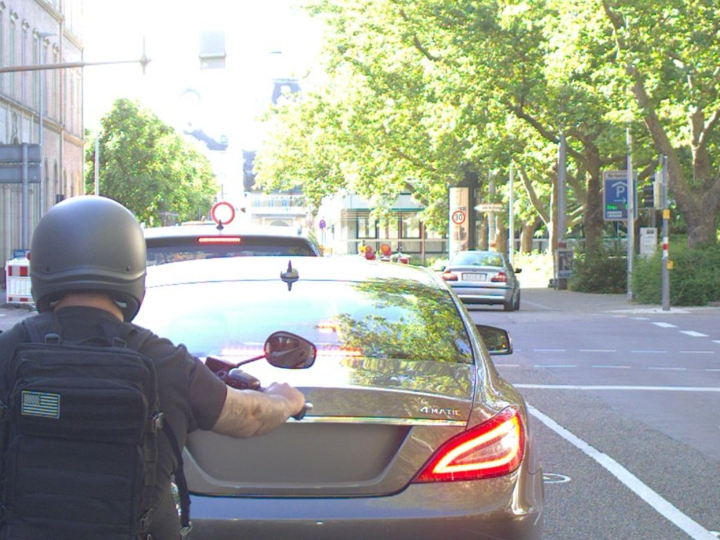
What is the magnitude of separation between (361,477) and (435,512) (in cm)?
27

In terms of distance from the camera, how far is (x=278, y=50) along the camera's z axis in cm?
5177

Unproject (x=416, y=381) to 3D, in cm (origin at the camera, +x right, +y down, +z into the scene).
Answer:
(20, 38, 815)

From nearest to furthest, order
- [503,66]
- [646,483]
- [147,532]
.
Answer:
1. [147,532]
2. [646,483]
3. [503,66]

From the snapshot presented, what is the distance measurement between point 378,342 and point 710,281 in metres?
47.2

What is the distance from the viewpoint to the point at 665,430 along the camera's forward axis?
760 inches

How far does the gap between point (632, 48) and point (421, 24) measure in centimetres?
2233

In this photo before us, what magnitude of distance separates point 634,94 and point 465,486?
4857cm

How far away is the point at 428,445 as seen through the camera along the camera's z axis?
798 cm

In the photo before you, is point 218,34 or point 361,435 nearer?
point 361,435

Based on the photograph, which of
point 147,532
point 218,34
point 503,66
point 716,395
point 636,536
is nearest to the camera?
point 147,532

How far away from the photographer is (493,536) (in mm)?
7931

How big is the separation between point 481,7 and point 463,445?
62796mm

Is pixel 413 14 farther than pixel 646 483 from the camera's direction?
Yes

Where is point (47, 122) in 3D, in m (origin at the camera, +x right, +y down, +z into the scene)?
(-10.46, -4.92, 78.94)

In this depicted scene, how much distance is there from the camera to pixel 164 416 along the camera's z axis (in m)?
4.89

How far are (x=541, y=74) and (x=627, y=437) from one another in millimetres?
51909

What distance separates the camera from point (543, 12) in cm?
6070

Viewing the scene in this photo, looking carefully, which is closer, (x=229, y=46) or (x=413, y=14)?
(x=229, y=46)

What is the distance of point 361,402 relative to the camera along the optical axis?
7961 millimetres

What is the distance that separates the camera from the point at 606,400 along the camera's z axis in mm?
22971

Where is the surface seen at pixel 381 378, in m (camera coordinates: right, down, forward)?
(0.07, 0.37, 8.11)

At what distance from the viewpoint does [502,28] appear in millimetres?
69427
